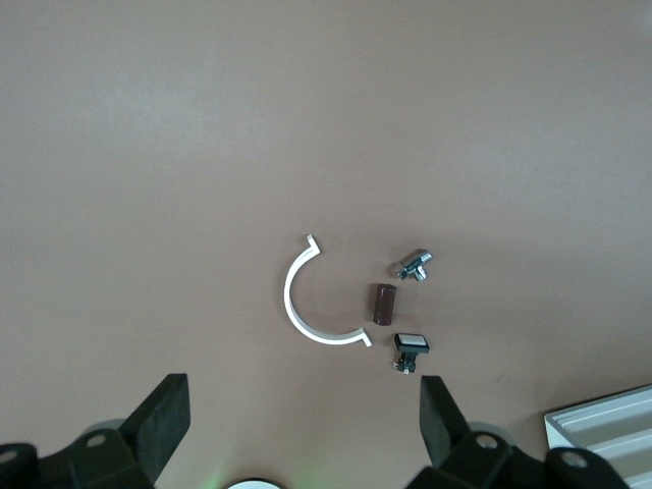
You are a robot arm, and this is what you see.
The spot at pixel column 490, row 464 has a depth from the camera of 10 cm.
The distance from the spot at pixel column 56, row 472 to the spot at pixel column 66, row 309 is 61 cm.
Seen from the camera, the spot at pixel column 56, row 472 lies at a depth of 10 cm.
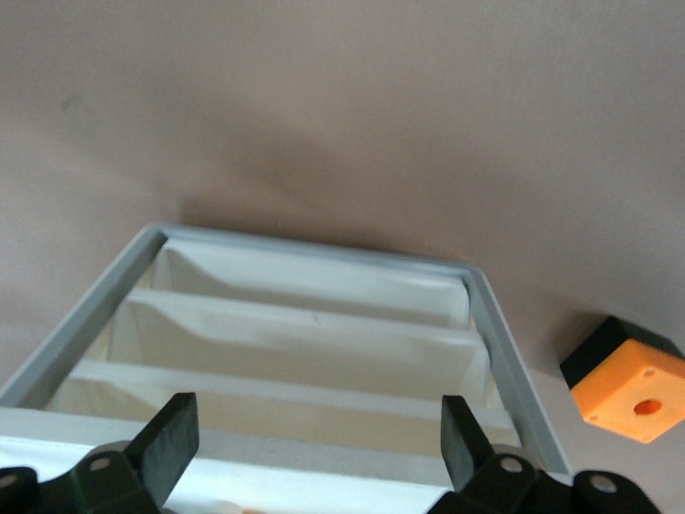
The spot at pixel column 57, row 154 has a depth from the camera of 33 cm.
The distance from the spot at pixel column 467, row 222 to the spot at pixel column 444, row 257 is 4 cm.
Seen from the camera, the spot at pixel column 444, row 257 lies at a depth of 36 cm.
